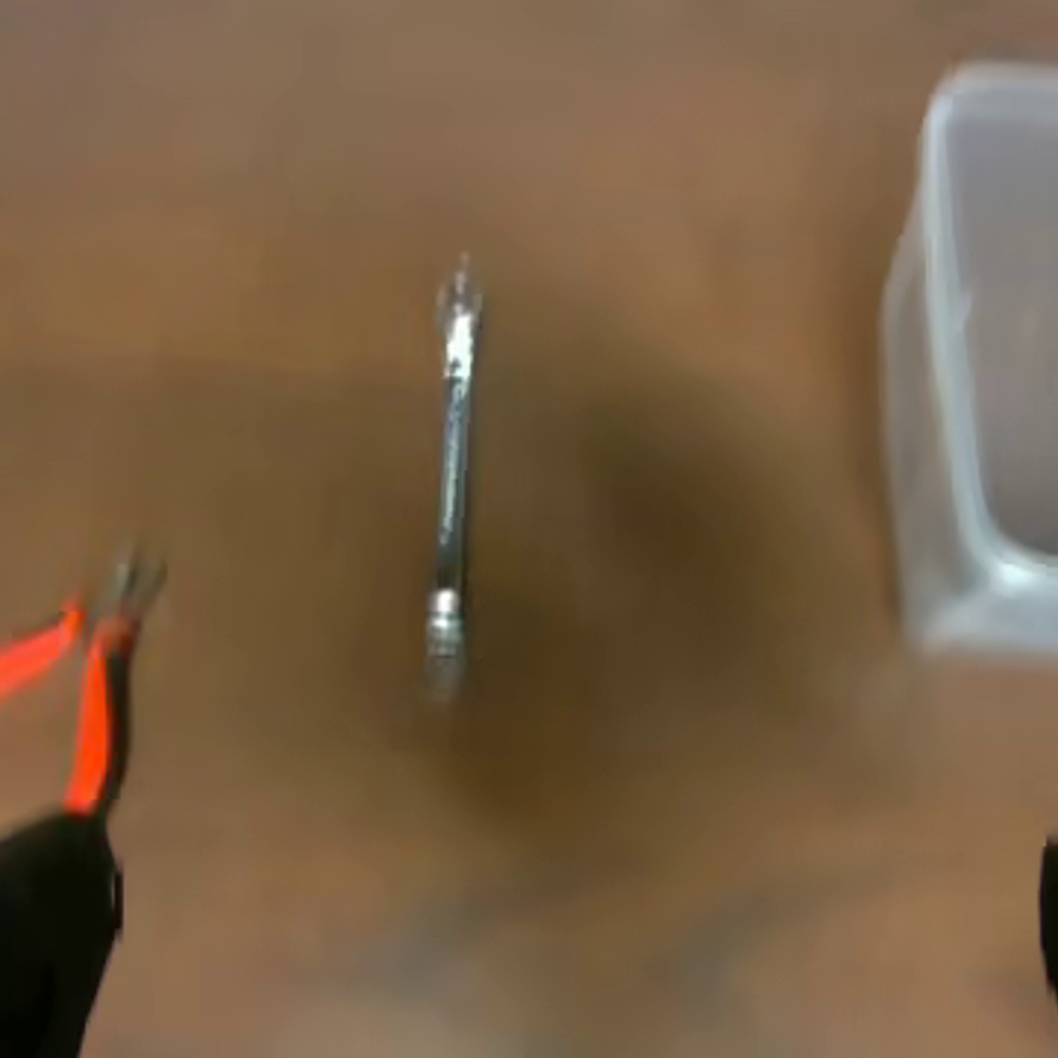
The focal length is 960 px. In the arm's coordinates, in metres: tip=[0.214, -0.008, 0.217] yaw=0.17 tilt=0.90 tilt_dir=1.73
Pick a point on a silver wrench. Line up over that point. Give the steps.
Silver wrench: at (451, 474)
Going straight down, the gripper lands at: (572, 948)
Gap right in the picture ≈ -0.049 m
Gap up in the picture ≈ 0.168 m
Picture right, in the arm's axes = (cos(yaw), sin(yaw)) = (cos(0.17), sin(0.17)) = (0.986, 0.169)
Picture up, in the arm's axes = (-sin(yaw), cos(yaw)) = (-0.169, 0.986)
Move = gap right · picture right + gap up · picture up = -0.049 · (0.986, 0.169) + 0.168 · (-0.169, 0.986) = (-0.077, 0.157) m
New position = tip + move = (0.214, -0.008) + (-0.077, 0.157) = (0.137, 0.149) m
Distance to move = √((-0.077)² + 0.157²) = 0.175 m
Lined up before moving (within 0.02 m)? 0.175 ≥ 0.02, so no
